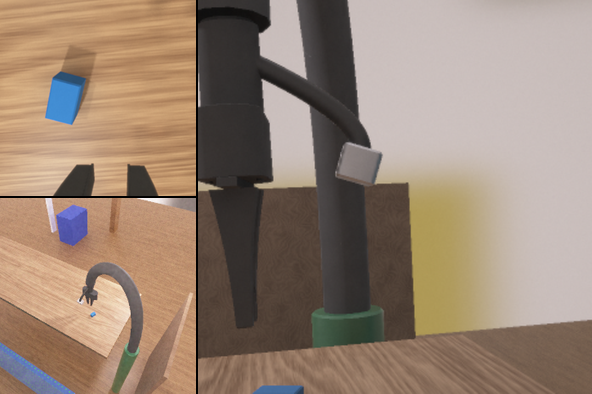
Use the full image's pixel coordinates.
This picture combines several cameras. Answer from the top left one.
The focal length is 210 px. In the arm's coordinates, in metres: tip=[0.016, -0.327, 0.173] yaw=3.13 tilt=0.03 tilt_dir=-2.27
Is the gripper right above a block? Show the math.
Block: pixel (64, 97)
Where the gripper would land: (117, 109)
Offset right in the image ≈ -0.037 m
Offset up in the image ≈ 0.020 m
Image right, in the arm's axes = (cos(yaw), sin(yaw)) = (cos(3.13), sin(3.13)) = (-1.000, 0.012)
Image up, in the arm's axes = (-sin(yaw), cos(yaw)) = (-0.012, -1.000)
Move = offset right × image right + offset up × image up = -0.037 × (-1.000, 0.012) + 0.020 × (-0.012, -1.000) = (0.037, -0.020) m
Goal = tip + move = (0.016, -0.327) + (0.037, -0.020) = (0.053, -0.347) m
Length of the move = √(0.037² + (-0.020)²) = 0.042 m
Lined up (within 0.02 m)? 0.042 ≥ 0.02, so no
